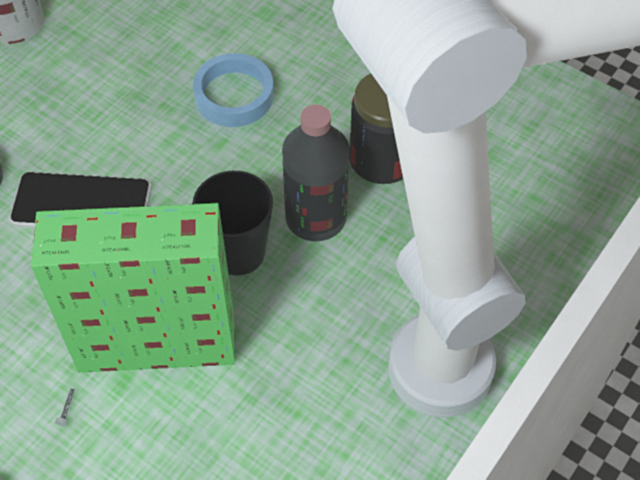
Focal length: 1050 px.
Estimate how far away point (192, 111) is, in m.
1.268
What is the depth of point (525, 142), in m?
1.243
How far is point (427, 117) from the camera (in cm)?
61.0
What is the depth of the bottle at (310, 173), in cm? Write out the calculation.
Physical span ≈ 6.7 cm
Opposite edges: (283, 173), (348, 173)
Span in pixels = 348 − 283 = 65 px
Depth = focal length × physical span / span in pixels = 1050 × 6.7 / 65 = 108.2 cm
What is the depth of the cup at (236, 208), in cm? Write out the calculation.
Physical span ≈ 10.6 cm
Opposite edges: (218, 173), (263, 259)
Span in pixels = √((263 − 218)² + (259 − 173)²) = 97 px
Depth = focal length × physical span / span in pixels = 1050 × 10.6 / 97 = 114.7 cm
